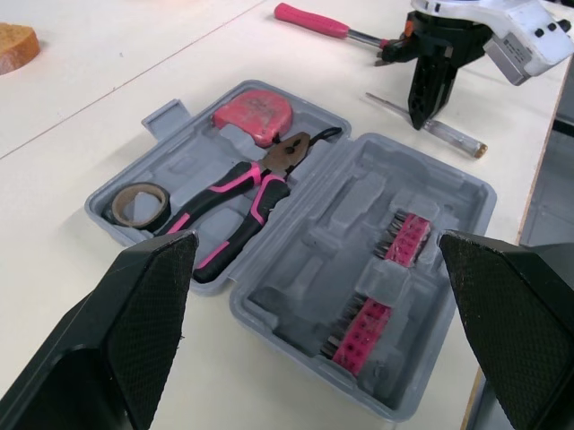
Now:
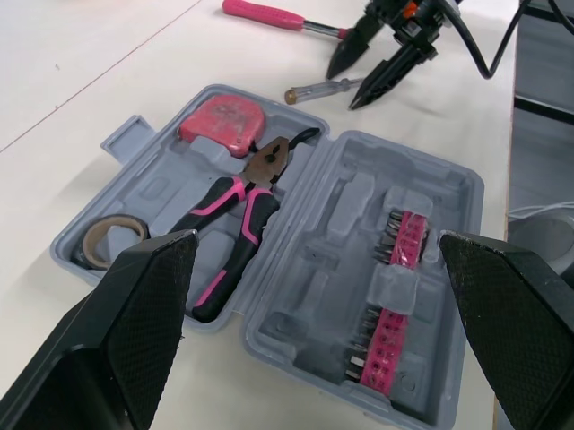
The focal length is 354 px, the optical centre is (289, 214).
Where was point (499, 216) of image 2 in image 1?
[512, 231]
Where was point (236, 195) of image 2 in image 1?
[251, 179]
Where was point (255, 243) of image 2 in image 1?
[260, 222]
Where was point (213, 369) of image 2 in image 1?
[203, 326]
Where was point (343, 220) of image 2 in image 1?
[347, 214]
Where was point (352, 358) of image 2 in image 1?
[330, 338]
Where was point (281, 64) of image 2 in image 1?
[319, 67]
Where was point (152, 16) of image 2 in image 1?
[210, 17]
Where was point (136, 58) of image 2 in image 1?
[189, 53]
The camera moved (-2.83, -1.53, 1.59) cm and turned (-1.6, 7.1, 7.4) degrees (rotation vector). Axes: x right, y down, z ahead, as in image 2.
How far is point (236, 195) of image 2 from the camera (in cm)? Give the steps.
Same point in image 1: (251, 179)
Lens distortion: small
Without the rotation = (251, 179) rotated by (1.6, -7.1, -7.4) degrees = (201, 176)
Parallax in x = 201 - 236 = -35 px
Pixels from centre = 201 - 289 = -88 px
Depth = (focal length * move right - pixels from centre * move ahead) / parallax = (354 * (-2.83) - (-88) * 1.59) / (-35) = (-1001.82 - (-139.92)) / (-35) = -861.9 / (-35) = 24.6 cm
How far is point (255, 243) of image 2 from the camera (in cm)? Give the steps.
Same point in image 1: (260, 222)
Lens distortion: small
Without the rotation = (260, 222) rotated by (1.6, -7.1, -7.4) degrees = (216, 219)
Parallax in x = 216 - 255 = -39 px
Pixels from centre = 216 - 289 = -73 px
Depth = (focal length * move right - pixels from centre * move ahead) / parallax = (354 * (-2.83) - (-73) * 1.59) / (-39) = (-1001.82 - (-116.07)) / (-39) = -885.75 / (-39) = 22.7 cm
